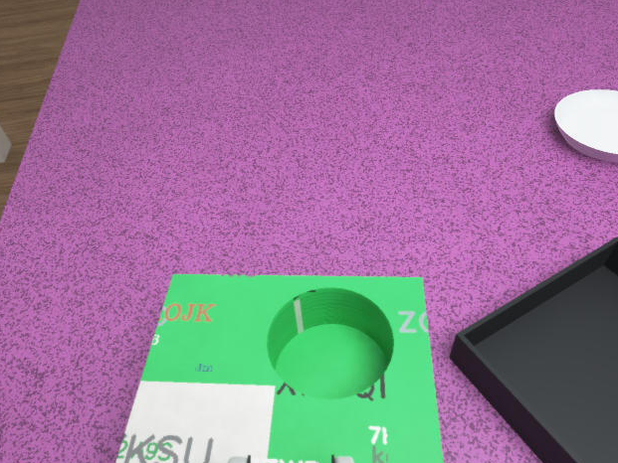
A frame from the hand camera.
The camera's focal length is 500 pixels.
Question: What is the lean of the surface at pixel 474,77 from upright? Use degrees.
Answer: Around 90°.

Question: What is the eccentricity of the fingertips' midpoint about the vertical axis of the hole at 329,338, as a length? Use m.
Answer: Around 0.056 meters.

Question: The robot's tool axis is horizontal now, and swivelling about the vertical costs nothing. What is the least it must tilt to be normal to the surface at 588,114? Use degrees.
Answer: Around 90°.

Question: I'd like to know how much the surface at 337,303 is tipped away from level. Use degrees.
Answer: Around 90°.

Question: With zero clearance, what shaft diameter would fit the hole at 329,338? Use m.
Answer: Around 0.050 meters.

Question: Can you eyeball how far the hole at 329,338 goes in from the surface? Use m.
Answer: Around 0.029 meters.

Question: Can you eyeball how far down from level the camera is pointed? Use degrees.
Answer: Around 47°.

